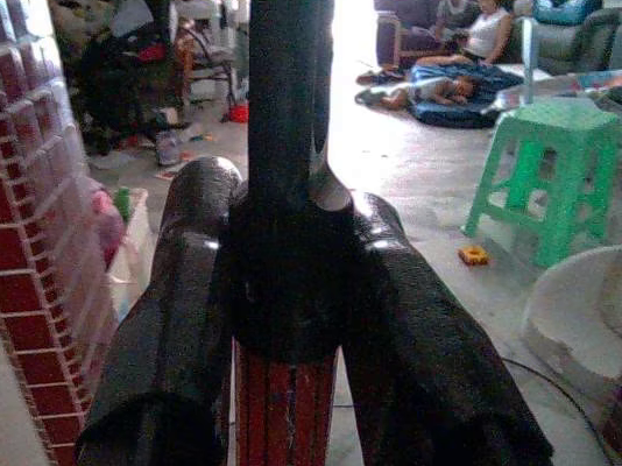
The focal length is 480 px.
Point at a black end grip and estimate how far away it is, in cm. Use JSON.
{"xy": [284, 56], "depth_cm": 6.6}
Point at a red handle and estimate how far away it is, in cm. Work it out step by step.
Position in the image: (284, 421)
Opposite edges: (237, 415), (330, 415)
Size in pixels = 330 − 237 = 93 px
True size ≈ 1.9 cm
Distance = focal length × true size / size in pixels = 480 × 1.9 / 93 = 9.8 cm
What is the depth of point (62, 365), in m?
0.514
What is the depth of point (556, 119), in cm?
134.2
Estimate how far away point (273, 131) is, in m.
0.070
